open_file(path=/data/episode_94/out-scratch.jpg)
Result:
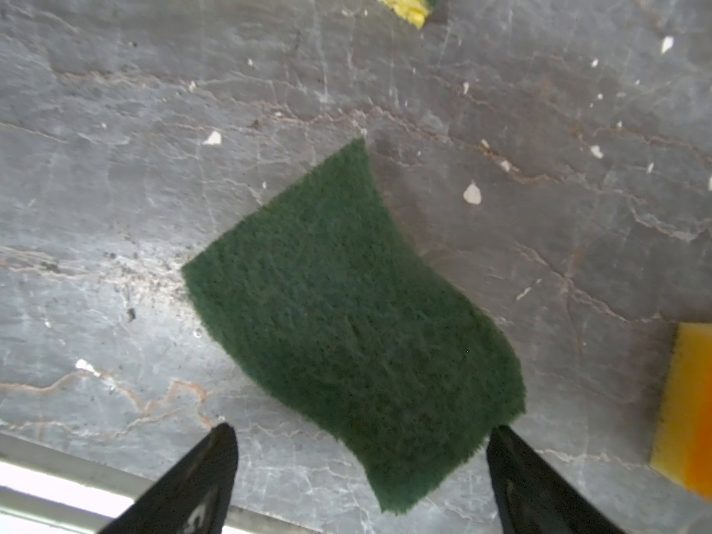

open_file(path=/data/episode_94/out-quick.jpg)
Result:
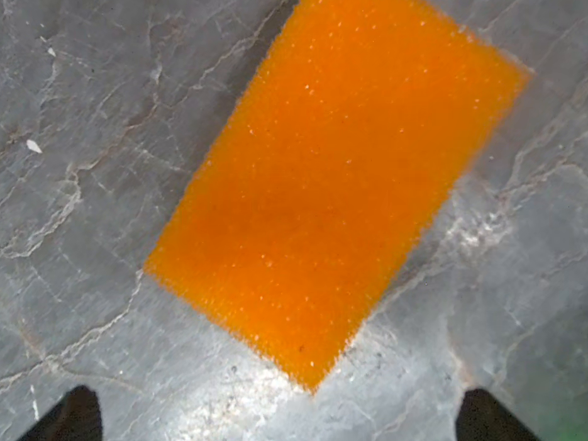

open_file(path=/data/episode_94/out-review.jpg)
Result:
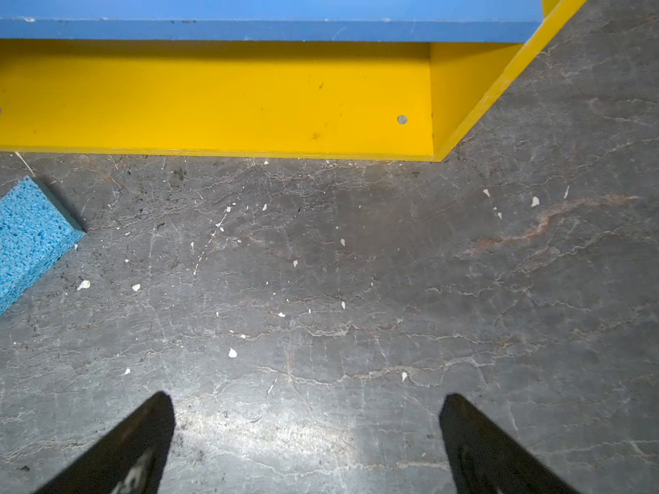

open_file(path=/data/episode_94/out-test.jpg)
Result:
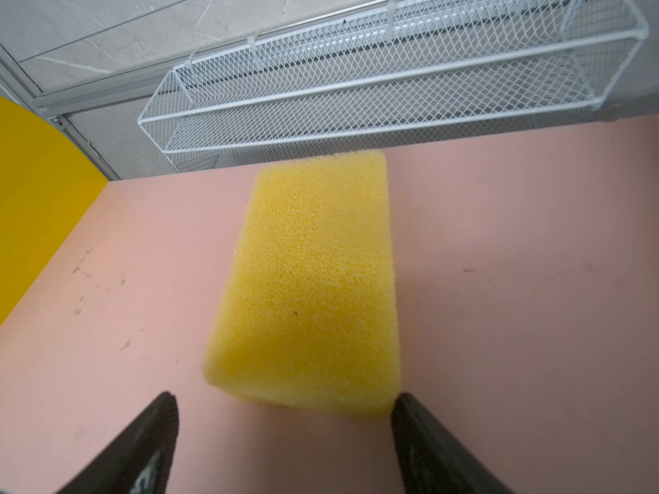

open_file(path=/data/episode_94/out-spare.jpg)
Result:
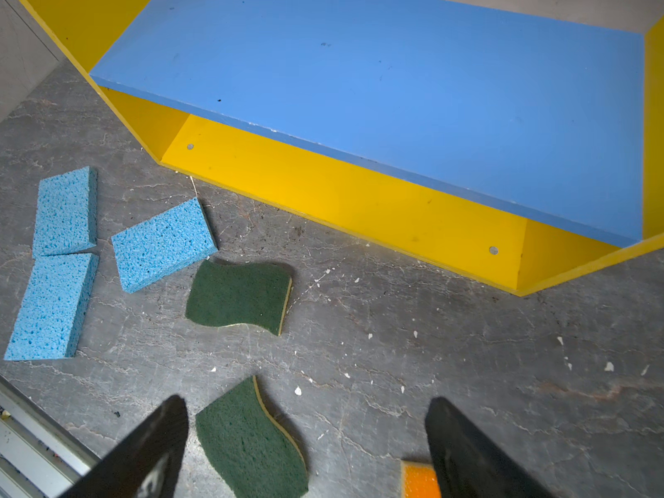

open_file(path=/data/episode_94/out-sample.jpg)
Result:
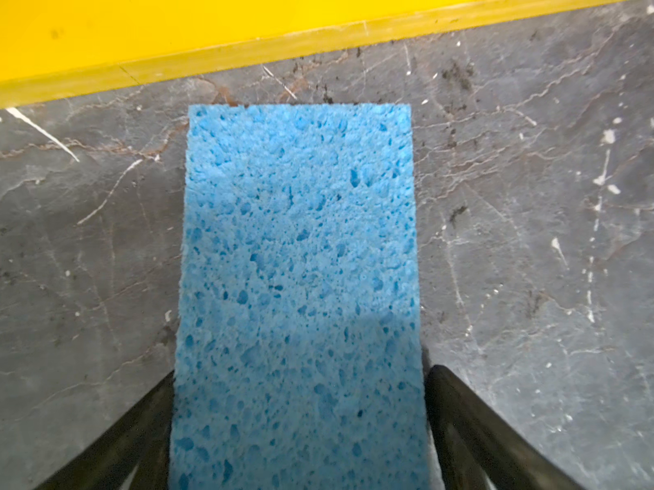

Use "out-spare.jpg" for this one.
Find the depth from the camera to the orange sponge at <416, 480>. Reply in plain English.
Along the camera's viewing axis, the orange sponge at <416, 480> is 10.3 inches out.

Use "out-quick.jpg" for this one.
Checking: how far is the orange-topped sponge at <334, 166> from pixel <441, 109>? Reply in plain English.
The vector from the orange-topped sponge at <334, 166> to pixel <441, 109> has a length of 1.4 inches.

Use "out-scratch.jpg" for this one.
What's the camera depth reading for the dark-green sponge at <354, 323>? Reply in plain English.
The dark-green sponge at <354, 323> is at a depth of 3.9 inches.

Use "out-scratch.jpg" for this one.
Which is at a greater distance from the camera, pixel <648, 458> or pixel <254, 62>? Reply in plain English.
Between pixel <648, 458> and pixel <254, 62>, the one lying at greater depth is pixel <648, 458>.

